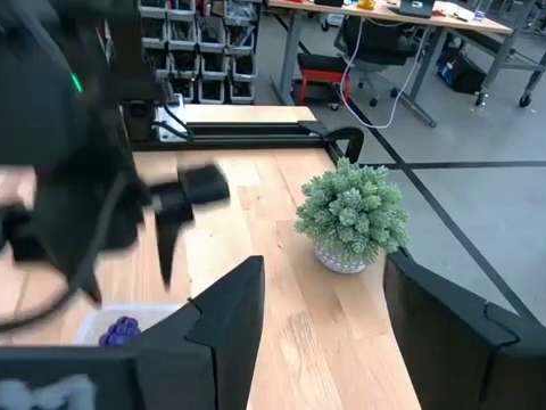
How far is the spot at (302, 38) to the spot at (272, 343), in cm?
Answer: 396 centimeters
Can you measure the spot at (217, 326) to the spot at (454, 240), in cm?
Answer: 203 centimeters
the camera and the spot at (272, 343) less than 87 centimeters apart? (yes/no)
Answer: yes
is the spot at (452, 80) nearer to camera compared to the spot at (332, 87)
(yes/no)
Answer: no
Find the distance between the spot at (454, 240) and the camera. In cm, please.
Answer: 186 centimeters
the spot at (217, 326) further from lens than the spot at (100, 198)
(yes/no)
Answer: no
